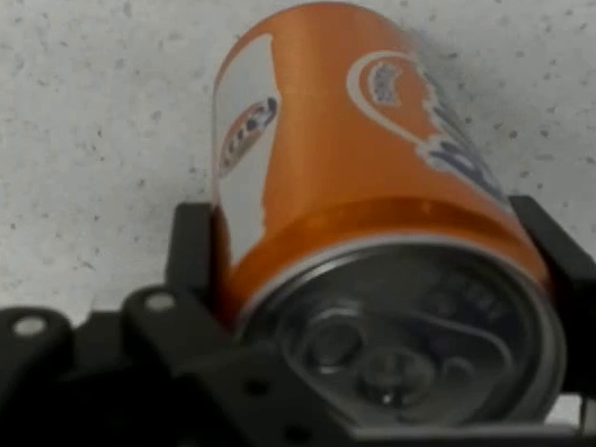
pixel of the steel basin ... not in frame
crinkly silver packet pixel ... not visible
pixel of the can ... (x=336, y=122)
